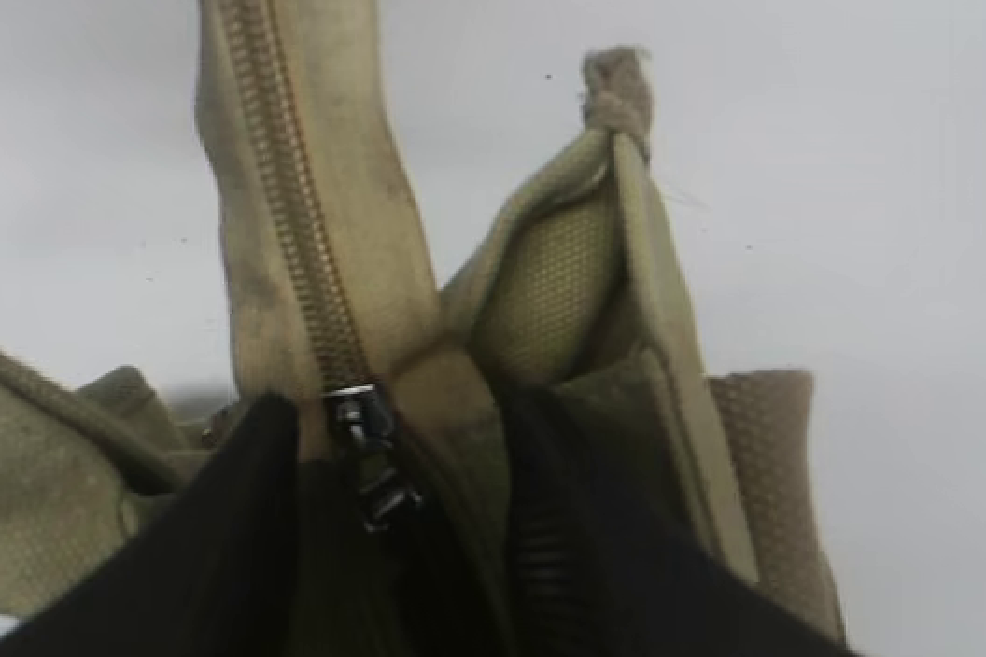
1. does the gripper need to shift left to line up with the tape at pixel (286, 183)
True or false?
True
